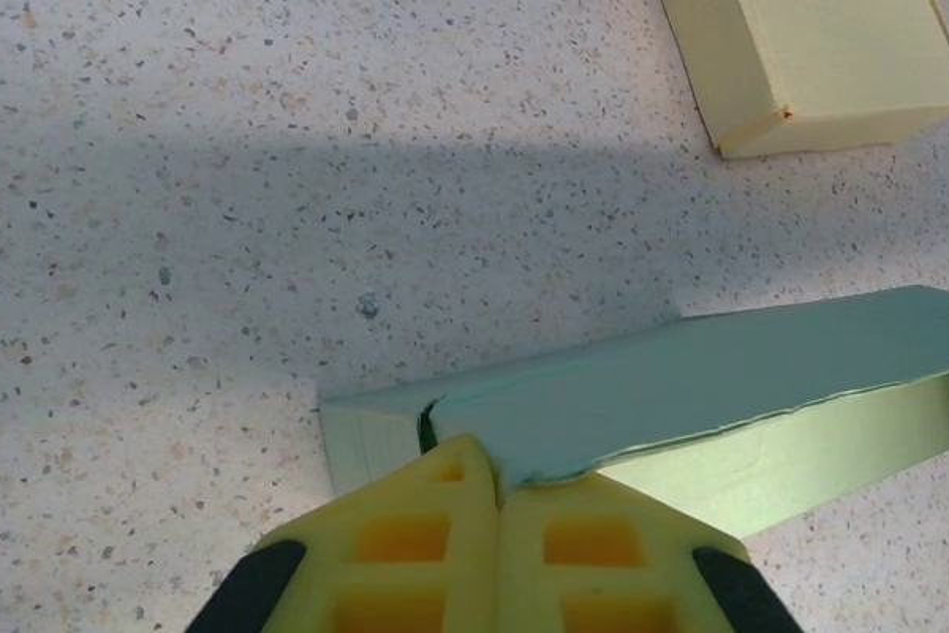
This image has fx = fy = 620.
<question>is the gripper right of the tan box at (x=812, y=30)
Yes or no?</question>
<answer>No.</answer>
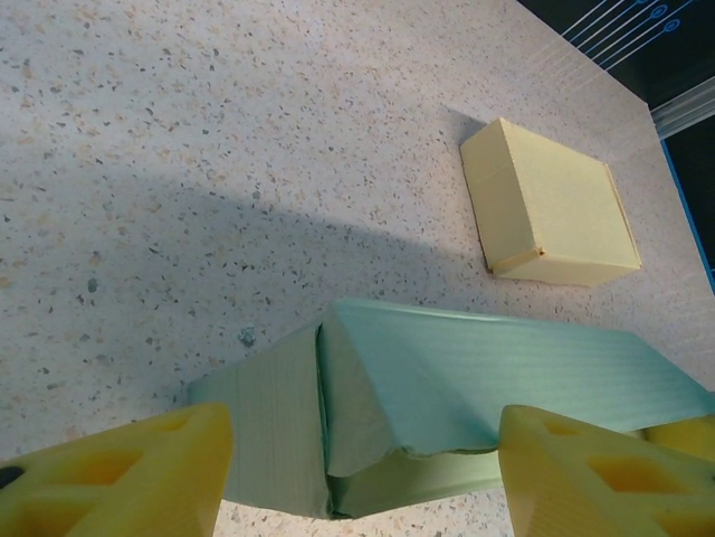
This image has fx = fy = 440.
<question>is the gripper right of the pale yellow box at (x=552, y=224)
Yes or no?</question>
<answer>No.</answer>
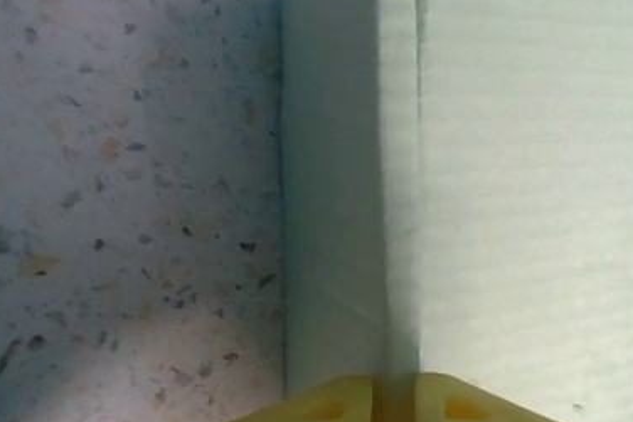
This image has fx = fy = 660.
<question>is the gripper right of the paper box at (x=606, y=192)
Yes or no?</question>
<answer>No.</answer>
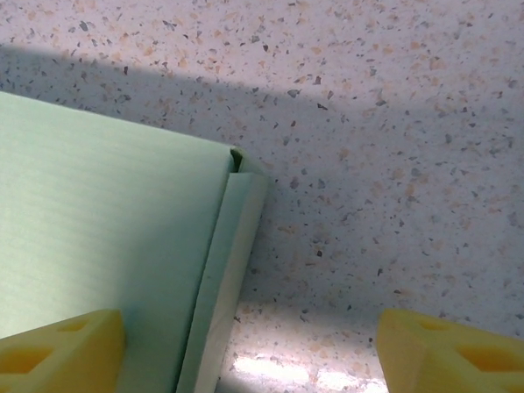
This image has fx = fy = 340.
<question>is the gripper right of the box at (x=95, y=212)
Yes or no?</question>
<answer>Yes.</answer>
